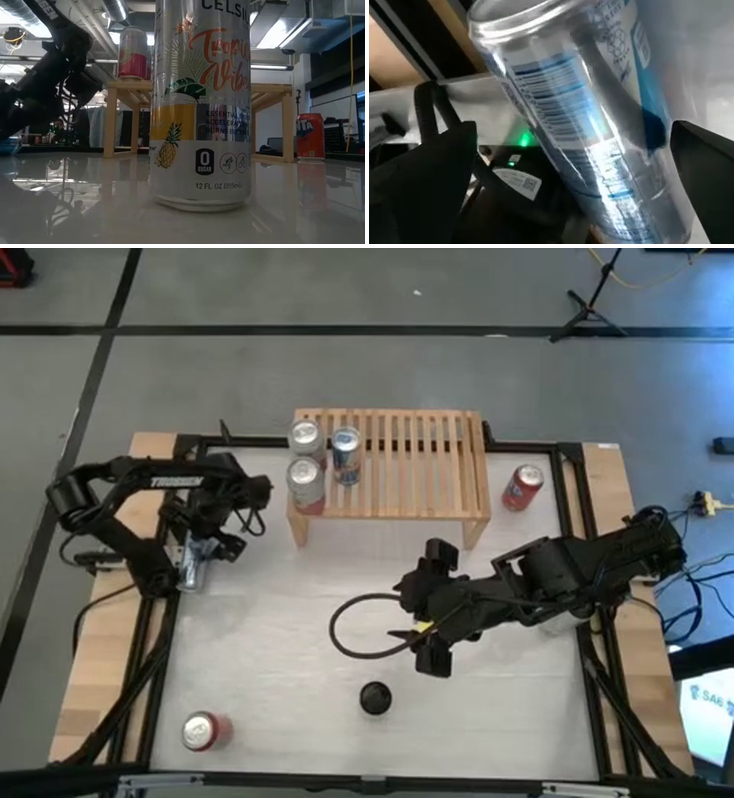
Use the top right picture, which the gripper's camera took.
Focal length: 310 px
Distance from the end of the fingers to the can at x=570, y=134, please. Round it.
Looks like 1 centimetre.
